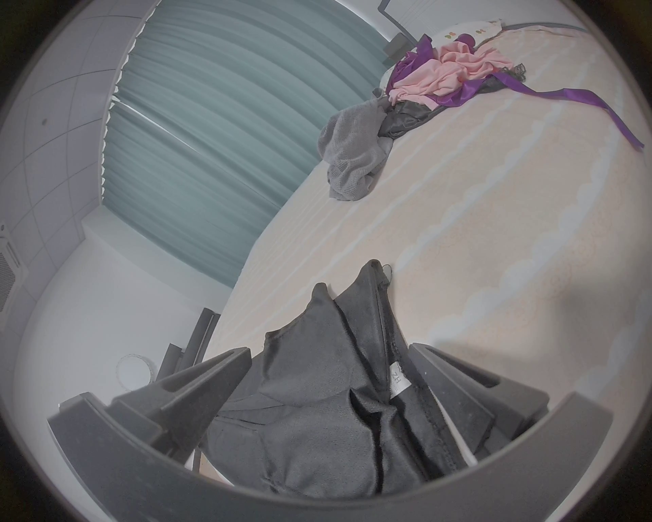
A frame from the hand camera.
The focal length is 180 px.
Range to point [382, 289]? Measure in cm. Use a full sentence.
The depth of point [382, 289] is 14.6 centimeters.
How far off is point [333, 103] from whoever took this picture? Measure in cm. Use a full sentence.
Relative to the camera, point [333, 103] sits at a depth of 111.4 centimeters.
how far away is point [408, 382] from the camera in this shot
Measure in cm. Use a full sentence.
The z-distance from the camera to point [408, 382] is 9.4 centimeters.
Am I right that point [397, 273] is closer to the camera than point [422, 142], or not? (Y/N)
Y
